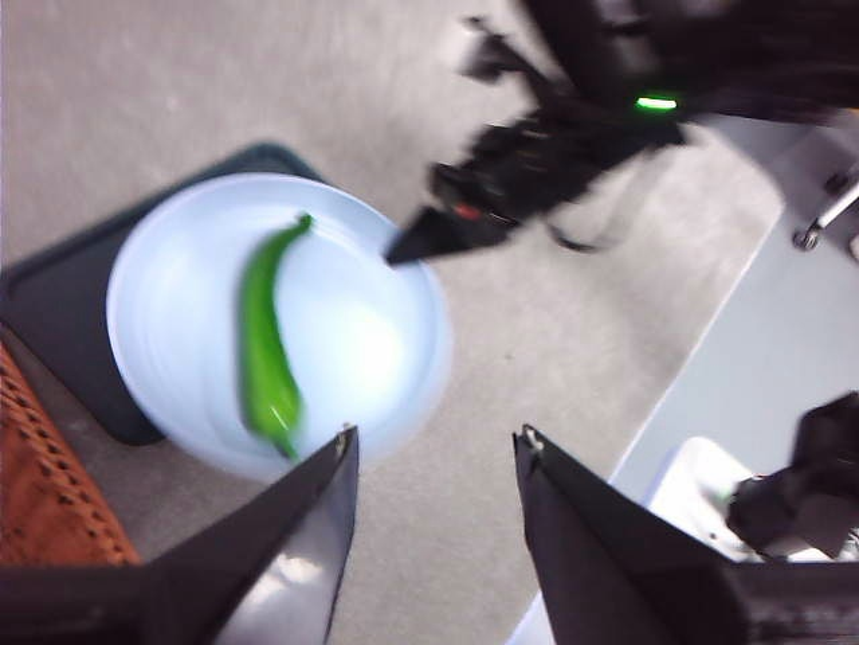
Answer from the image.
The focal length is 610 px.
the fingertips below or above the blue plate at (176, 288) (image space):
below
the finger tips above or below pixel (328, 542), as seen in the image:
above
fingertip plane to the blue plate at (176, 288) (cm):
20.7
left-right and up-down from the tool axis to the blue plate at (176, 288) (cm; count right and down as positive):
(-14.5, 2.8)
